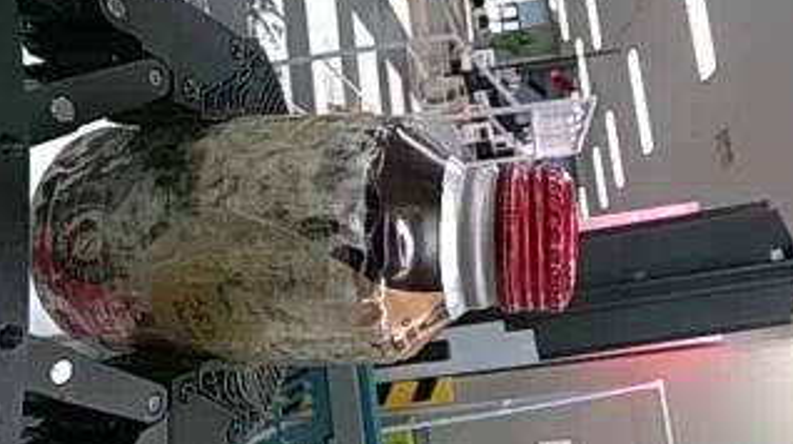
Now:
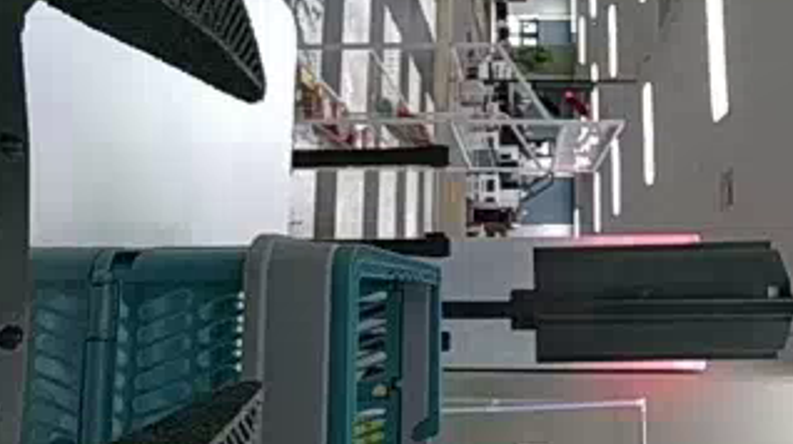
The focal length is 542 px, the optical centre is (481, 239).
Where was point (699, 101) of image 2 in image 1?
[685, 61]
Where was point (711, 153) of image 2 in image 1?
[705, 113]
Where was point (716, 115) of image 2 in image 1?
[704, 74]
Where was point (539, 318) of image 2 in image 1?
[535, 316]
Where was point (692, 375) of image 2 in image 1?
[707, 347]
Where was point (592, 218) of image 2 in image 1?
[597, 194]
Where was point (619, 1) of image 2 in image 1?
out of view
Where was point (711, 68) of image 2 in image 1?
[694, 26]
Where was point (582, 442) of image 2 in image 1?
[604, 432]
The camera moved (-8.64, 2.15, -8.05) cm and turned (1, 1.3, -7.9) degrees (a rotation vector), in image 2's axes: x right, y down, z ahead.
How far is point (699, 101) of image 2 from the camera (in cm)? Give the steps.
Match in image 1: (685, 61)
Lens distortion: small
Corrected for the turn = (685, 61) rotated by (-1, -1.3, 7.9) degrees = (692, 101)
Disparity in x = 692 − 699 = -7 px, too small to triangulate
Estimated depth ≈ 471.4 cm
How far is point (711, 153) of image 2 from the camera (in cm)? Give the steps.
Match in image 1: (705, 113)
Lens distortion: small
Corrected for the turn = (705, 113) rotated by (-1, -1.3, 7.9) degrees = (704, 155)
Disparity in x = 704 − 711 = -7 px, too small to triangulate
Estimated depth ≈ 440.0 cm
